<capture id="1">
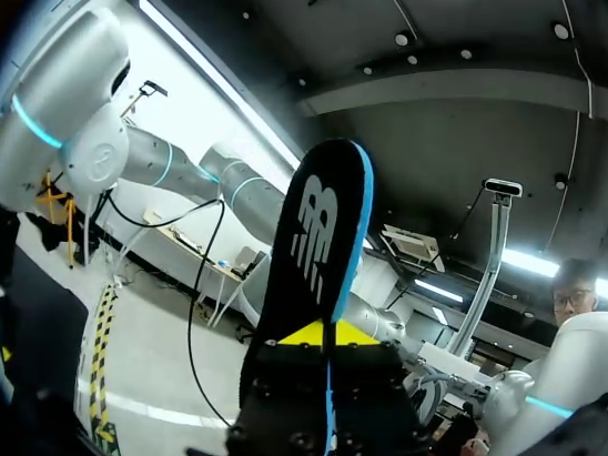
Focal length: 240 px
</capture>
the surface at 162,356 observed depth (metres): 1.45
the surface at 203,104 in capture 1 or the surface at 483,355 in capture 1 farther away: surface at 483,355 in capture 1
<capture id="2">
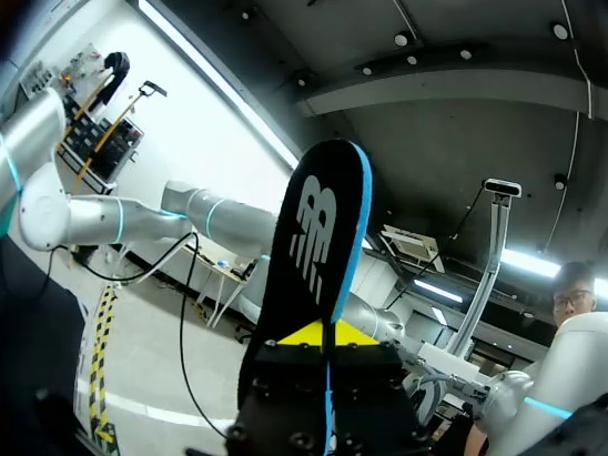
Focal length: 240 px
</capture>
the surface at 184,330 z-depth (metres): 2.13
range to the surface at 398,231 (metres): 3.49
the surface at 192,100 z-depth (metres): 2.48
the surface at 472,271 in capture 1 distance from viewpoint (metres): 3.68
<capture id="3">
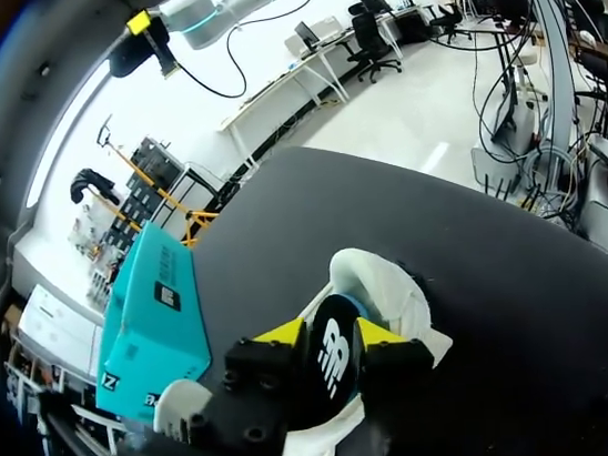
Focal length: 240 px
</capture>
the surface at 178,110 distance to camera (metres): 2.27
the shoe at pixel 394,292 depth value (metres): 0.10
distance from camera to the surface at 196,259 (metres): 0.56
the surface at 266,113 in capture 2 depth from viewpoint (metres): 2.71
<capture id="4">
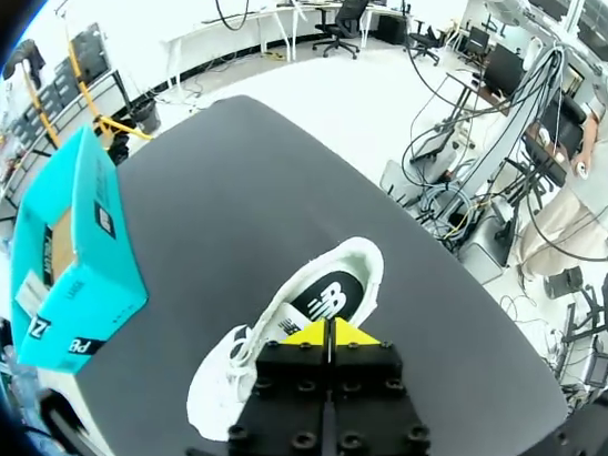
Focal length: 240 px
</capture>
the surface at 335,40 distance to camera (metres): 2.38
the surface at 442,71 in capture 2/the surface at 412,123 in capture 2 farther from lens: surface at 412,123 in capture 2
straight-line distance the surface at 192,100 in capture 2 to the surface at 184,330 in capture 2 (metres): 2.77
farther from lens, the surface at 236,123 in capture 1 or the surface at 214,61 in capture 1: surface at 236,123 in capture 1
